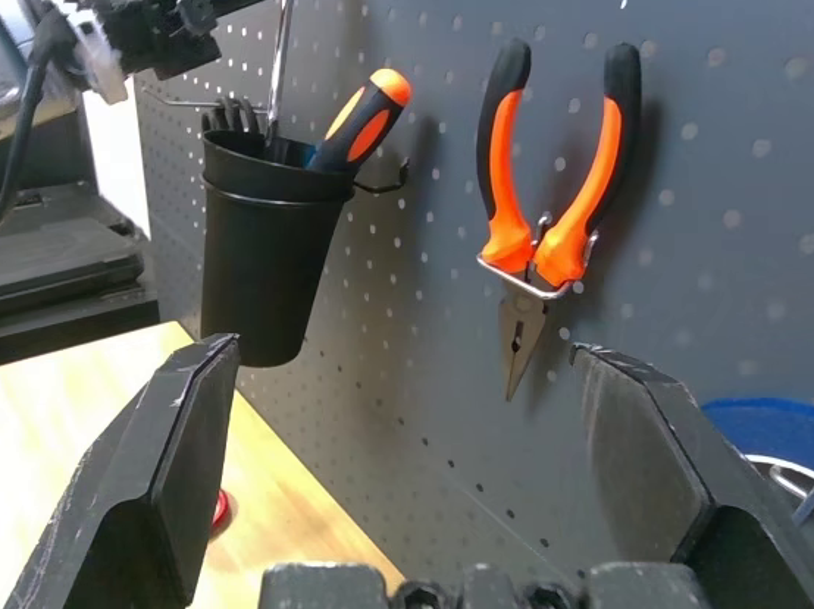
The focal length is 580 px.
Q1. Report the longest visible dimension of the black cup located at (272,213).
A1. Around 13.4 centimetres, longest side.

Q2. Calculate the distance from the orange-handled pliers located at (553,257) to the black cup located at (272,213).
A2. Close to 13.5 centimetres.

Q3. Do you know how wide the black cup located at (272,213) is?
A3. I'd estimate 6.6 centimetres.

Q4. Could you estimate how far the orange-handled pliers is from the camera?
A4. 23.9 centimetres from the camera.

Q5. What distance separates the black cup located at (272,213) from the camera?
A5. I'd estimate 28.9 centimetres.

